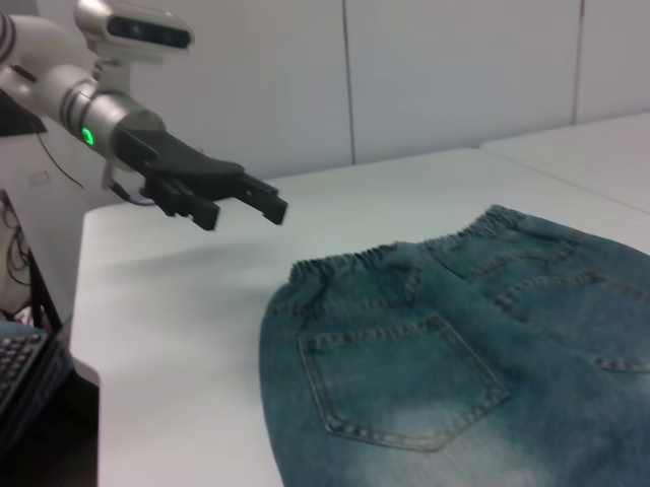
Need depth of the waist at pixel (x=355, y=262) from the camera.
0.57 metres
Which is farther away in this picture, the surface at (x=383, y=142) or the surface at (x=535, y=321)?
the surface at (x=383, y=142)
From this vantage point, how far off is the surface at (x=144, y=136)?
0.48 metres
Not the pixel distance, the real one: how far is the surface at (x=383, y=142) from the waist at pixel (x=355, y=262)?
0.42 metres
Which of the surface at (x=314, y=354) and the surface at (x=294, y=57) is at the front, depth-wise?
the surface at (x=314, y=354)
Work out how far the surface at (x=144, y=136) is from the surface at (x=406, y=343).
0.26 metres
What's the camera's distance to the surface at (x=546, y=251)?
0.56 metres
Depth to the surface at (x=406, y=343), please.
0.47 metres
